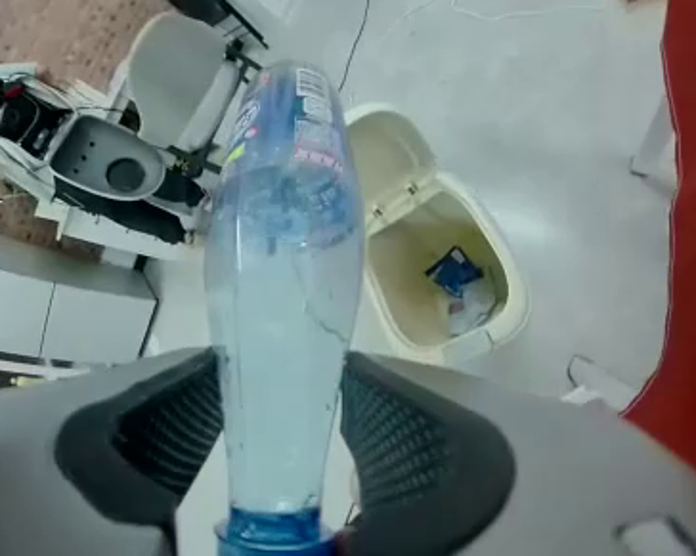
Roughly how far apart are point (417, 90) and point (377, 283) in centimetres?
80.0

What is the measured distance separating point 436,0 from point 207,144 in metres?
1.14

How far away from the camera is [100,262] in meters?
1.60

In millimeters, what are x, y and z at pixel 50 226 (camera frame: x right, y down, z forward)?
(-1946, -237, 1269)

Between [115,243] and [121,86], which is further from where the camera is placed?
[115,243]

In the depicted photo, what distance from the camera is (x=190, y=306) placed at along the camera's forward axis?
1.44m

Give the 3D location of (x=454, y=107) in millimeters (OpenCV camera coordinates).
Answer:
(366, -524, 828)

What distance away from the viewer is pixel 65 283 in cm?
112.7

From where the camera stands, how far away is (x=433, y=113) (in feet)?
2.83

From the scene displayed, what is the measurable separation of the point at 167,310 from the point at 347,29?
75.23 inches

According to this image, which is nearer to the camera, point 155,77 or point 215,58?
point 155,77

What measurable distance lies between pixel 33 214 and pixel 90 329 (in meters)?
0.88

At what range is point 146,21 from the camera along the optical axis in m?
1.11

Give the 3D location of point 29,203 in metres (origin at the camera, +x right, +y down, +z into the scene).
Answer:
(-2.003, -0.363, 1.105)

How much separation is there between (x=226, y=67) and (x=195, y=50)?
207mm

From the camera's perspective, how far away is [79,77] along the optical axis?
1.00 m

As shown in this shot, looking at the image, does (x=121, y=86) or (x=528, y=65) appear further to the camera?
(x=121, y=86)

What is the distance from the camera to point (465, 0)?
800mm

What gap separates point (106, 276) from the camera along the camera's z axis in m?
1.48

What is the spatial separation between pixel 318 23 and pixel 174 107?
44.68 inches

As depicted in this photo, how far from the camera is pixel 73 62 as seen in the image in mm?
926
